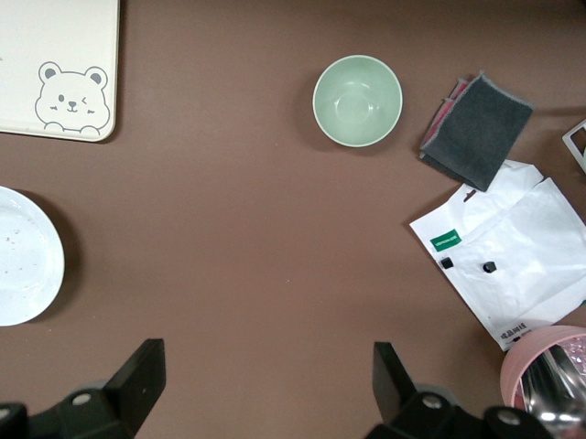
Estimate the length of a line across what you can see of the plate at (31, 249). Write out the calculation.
Physical size ≈ 18.3 cm
Opposite edges: (32, 202), (32, 318)
Size in pixels = 318 - 202 = 116 px
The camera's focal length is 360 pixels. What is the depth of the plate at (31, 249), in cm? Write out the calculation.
Distance = focal length * physical size / size in pixels = 360 * 18.3 / 116 = 56.8 cm
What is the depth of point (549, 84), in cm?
51.6
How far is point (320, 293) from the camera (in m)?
0.569
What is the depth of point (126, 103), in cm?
53.8
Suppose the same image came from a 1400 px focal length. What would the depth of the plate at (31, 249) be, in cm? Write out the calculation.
Distance = focal length * physical size / size in pixels = 1400 * 18.3 / 116 = 220.9 cm
